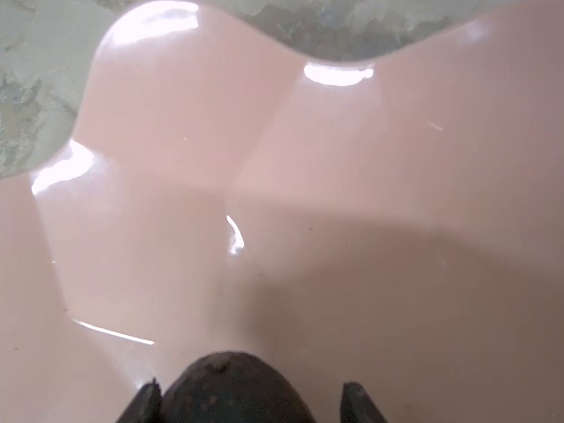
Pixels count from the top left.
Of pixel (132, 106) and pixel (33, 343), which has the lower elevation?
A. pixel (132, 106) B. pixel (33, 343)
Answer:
B. pixel (33, 343)
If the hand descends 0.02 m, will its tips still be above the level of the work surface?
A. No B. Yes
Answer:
B. Yes
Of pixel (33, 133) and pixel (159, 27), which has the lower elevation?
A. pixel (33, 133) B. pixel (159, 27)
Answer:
A. pixel (33, 133)
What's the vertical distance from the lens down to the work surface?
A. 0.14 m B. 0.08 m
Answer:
A. 0.14 m
